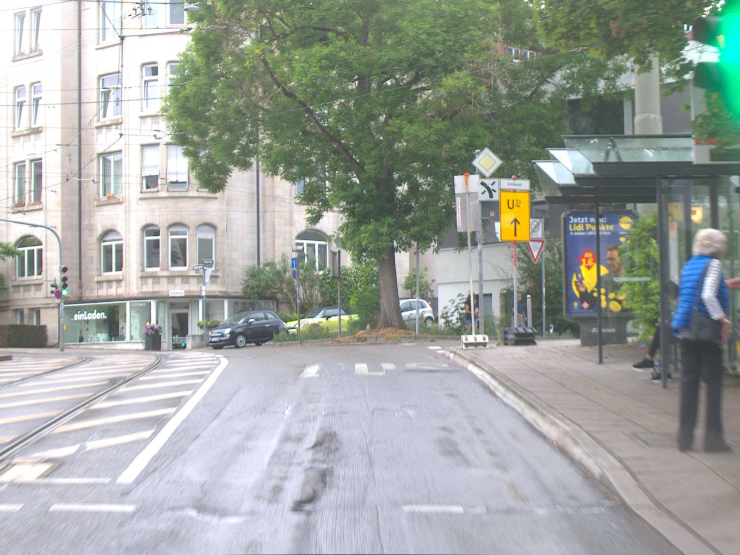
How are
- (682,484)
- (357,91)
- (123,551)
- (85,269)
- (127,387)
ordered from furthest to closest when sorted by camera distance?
(85,269) → (357,91) → (127,387) → (682,484) → (123,551)

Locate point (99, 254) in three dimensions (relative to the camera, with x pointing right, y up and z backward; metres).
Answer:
(-12.92, 1.11, -75.47)

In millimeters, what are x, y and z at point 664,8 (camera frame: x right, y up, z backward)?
(2959, 2690, -15963)

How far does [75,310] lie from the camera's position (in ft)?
245

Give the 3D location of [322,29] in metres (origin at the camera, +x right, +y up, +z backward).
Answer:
(-1.45, 7.47, -48.05)

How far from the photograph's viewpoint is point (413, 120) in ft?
152

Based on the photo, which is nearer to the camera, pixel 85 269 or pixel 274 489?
pixel 274 489

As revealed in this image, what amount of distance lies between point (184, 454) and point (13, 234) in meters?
65.2

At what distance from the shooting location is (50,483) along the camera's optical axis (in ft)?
36.9

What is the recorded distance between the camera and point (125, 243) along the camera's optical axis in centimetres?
7691

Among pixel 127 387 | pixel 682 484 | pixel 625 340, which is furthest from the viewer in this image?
pixel 625 340

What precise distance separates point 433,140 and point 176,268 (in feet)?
92.5

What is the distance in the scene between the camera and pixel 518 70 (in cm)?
5082

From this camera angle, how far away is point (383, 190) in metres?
49.1

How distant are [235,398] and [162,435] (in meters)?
3.96

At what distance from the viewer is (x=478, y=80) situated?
4605 centimetres

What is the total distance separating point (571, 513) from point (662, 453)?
2066 mm

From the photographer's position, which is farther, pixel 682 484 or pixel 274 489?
pixel 274 489

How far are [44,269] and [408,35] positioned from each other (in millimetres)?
34530

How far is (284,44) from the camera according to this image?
47653mm

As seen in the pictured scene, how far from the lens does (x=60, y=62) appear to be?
7608 cm

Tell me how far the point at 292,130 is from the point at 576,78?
9069 millimetres
